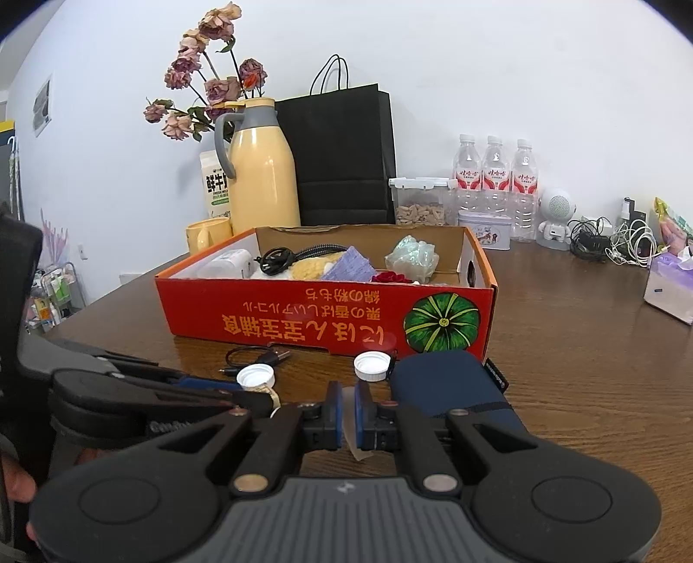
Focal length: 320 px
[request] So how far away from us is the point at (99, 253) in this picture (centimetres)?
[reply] 120.0 centimeters.
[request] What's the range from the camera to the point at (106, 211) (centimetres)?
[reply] 106.7 centimeters.
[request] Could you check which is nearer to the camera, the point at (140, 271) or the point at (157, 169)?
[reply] The point at (157, 169).
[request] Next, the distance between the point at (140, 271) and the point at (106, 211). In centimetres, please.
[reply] 34.5 centimeters.
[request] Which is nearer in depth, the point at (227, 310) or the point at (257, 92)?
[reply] The point at (227, 310).
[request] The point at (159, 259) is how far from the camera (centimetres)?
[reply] 106.4 centimeters.
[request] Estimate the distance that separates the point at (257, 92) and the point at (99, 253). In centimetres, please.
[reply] 121.4 centimeters.
